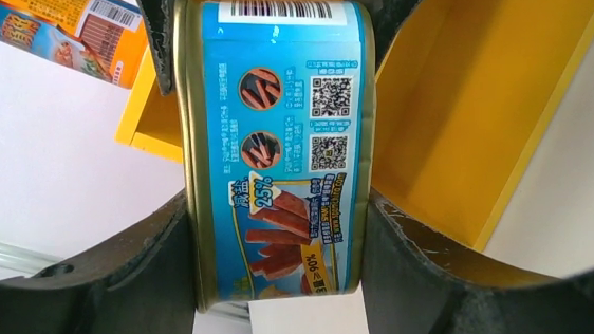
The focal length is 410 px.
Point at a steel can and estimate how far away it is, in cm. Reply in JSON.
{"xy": [275, 75], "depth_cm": 10.2}
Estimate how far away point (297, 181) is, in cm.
11.1
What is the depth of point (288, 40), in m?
0.101
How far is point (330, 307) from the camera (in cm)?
61.5
